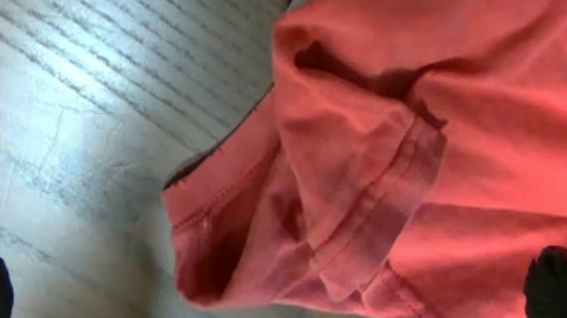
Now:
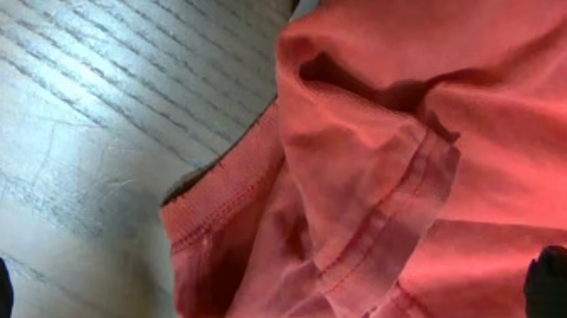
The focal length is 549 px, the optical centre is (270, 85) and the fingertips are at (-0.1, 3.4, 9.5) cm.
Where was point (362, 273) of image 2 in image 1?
[353, 251]
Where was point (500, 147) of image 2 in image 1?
[485, 133]
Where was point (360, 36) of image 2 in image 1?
[352, 26]
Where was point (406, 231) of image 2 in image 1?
[394, 212]
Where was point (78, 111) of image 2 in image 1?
[84, 98]
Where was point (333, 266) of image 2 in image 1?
[326, 244]
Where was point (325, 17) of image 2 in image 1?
[319, 8]
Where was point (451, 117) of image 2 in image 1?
[438, 104]
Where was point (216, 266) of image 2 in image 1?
[215, 247]
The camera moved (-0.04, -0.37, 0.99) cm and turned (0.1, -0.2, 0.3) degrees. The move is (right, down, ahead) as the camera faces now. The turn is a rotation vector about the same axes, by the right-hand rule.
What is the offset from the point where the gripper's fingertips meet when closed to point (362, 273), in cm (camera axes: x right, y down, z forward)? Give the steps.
Match in image 1: (353, 251)
Lens distortion: small
Without the rotation = (353, 251) rotated by (-0.1, 0.2, -0.3) degrees = (356, 252)
Shift in y = 252 - 273 = -21 px
Pixels from centre = 252 - 85 = 167 px
Depth = (focal length * move down - pixels from centre * move ahead) / shift = (549 * (-0.37) - 167 * 0.99) / (-21) = (-203.13 - 165.33) / (-21) = -368.46 / (-21) = 17.5 cm
Right of the camera = (x - centre x) * depth / focal length = (362 - 270) * 17.5 / 549 = 2.9 cm
Down from the camera = (y - centre y) * depth / focal length = (273 - 85) * 17.5 / 549 = 6.0 cm
From the fingertips = (right, down, depth) - fingertips = (2.9, 6.0, 17.5) - (-0.1, 3.4, 9.5) = (3.0, 2.6, 8.0) cm
Is that point where the fingertips would close? no
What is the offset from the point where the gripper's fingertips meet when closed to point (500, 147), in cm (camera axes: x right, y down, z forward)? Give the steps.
Match in image 1: (485, 133)
Lens distortion: small
Without the rotation = (485, 133) rotated by (-0.1, 0.2, -0.3) degrees = (487, 133)
Shift in y = 133 - 147 = -14 px
Pixels from centre = 133 - 85 = 48 px
Depth = (focal length * move down - pixels from centre * move ahead) / shift = (549 * (-0.37) - 48 * 0.99) / (-14) = (-203.13 - 47.52) / (-14) = -250.65 / (-14) = 17.9 cm
Right of the camera = (x - centre x) * depth / focal length = (500 - 270) * 17.9 / 549 = 7.5 cm
Down from the camera = (y - centre y) * depth / focal length = (147 - 85) * 17.9 / 549 = 2.0 cm
From the fingertips = (right, down, depth) - fingertips = (7.5, 2.0, 17.9) - (-0.1, 3.4, 9.5) = (7.6, -1.4, 8.4) cm
Is that point where the fingertips would close? no
